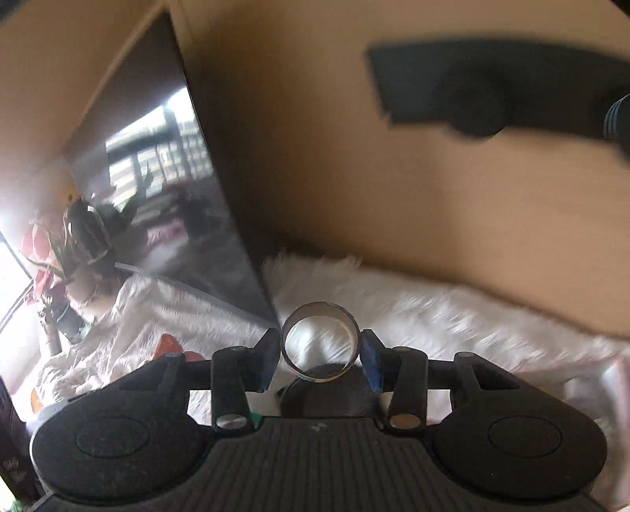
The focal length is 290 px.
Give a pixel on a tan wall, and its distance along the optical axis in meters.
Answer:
(394,197), 0.318 meters

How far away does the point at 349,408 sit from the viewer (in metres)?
0.334

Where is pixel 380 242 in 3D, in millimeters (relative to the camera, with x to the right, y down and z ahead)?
(81, -31, 373)

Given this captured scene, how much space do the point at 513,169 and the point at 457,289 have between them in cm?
16.0

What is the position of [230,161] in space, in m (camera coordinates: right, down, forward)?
(-0.134, -0.161, 0.418)

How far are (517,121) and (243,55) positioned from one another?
30.3 cm

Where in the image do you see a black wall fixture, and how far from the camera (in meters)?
(473, 90), 0.175 meters

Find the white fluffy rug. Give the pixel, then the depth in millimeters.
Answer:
[433, 315], 330 millimeters

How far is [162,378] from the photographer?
2.70 inches

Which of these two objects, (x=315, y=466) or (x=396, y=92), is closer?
(x=315, y=466)

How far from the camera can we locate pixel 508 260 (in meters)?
0.280

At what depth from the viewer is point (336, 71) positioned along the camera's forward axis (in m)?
0.244

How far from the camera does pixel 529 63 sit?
0.440 feet

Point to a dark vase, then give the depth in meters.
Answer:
(87, 232), 0.724 meters

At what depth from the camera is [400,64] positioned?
7.78 inches

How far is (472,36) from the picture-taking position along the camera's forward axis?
0.490 feet

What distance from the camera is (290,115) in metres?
0.310

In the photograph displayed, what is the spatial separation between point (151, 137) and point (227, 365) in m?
0.335

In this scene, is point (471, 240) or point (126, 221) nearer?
point (471, 240)

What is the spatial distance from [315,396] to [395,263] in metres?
0.203

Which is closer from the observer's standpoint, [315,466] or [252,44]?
[315,466]
